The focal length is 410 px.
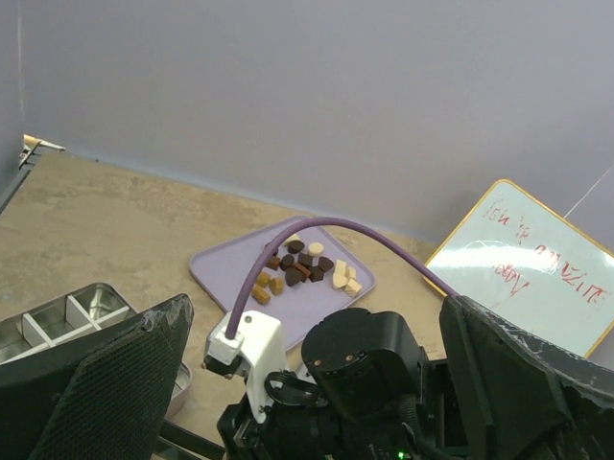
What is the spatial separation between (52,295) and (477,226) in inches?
29.42

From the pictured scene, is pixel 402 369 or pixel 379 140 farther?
pixel 379 140

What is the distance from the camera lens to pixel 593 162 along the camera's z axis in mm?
916

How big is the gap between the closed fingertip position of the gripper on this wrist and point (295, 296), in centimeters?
56.4

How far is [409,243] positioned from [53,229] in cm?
70.2

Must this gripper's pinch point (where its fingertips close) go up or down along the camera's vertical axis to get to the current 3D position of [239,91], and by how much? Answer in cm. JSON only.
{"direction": "up", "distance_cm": 27.2}

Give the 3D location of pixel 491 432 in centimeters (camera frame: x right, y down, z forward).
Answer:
(5.0, 5.5, 10.7)

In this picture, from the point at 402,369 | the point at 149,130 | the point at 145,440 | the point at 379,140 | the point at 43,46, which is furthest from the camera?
the point at 379,140

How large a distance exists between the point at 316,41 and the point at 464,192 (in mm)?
483

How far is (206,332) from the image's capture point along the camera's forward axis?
0.598 m

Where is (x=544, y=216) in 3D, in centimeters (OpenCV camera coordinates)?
(49.0, -2.9, 80.5)

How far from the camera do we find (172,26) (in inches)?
26.50

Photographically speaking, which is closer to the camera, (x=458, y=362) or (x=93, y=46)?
(x=458, y=362)

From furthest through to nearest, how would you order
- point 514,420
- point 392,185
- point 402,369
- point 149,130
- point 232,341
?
point 392,185 > point 149,130 > point 232,341 > point 402,369 > point 514,420

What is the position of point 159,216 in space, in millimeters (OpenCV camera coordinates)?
(-252, -24, 739)

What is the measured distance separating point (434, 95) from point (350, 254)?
0.352m

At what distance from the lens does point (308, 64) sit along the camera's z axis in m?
0.724

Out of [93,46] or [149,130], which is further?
[149,130]

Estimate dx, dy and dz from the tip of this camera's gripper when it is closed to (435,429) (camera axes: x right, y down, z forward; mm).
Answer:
(76, 103, 110)

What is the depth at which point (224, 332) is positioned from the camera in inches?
11.95

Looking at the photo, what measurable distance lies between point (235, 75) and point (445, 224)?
1.953 ft

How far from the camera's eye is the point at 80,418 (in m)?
0.089

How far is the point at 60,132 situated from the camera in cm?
77.2

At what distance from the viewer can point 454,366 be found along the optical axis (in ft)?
0.442

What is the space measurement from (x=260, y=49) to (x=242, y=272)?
37.7 cm

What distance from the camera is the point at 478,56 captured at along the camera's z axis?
2.410 feet

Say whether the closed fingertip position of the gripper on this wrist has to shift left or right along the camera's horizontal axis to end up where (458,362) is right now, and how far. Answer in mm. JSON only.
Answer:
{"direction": "right", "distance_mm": 43}
